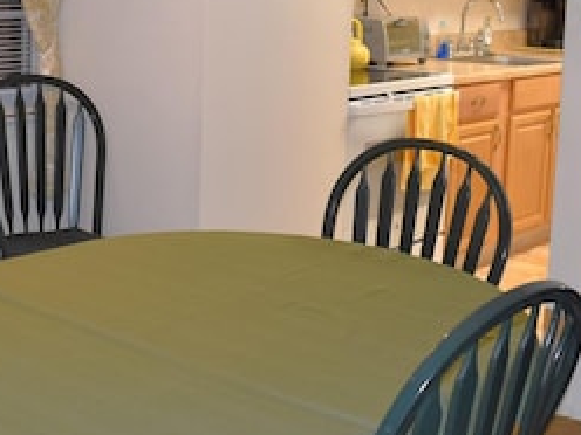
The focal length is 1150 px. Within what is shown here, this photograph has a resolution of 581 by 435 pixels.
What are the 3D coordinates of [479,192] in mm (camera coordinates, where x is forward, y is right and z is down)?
(5300, 843, -115)

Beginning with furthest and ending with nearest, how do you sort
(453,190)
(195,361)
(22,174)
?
1. (453,190)
2. (22,174)
3. (195,361)

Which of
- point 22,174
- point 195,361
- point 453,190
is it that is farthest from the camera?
point 453,190

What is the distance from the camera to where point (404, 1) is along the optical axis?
19.9ft

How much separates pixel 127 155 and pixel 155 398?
2.33 metres

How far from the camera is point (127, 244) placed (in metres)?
2.59

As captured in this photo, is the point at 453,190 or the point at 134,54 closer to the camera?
the point at 134,54

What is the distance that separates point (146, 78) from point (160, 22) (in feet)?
0.67

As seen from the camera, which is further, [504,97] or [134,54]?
[504,97]

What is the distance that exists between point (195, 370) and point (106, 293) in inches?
16.9

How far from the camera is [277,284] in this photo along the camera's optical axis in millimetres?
2359

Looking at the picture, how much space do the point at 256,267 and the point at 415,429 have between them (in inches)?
37.8

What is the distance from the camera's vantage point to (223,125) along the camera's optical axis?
12.7ft

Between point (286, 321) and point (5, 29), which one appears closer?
point (286, 321)

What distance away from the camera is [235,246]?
2627 mm

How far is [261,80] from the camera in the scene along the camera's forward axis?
3.96 meters

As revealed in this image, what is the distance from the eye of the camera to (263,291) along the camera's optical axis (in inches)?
90.8

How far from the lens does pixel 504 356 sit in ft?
5.33

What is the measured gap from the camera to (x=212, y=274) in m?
2.40

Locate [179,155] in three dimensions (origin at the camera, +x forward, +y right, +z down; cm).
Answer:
(385, -38, -21)

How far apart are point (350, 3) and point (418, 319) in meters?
2.33

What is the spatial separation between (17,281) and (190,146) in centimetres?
160

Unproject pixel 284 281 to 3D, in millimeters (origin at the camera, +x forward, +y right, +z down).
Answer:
(2378, -14, 131)
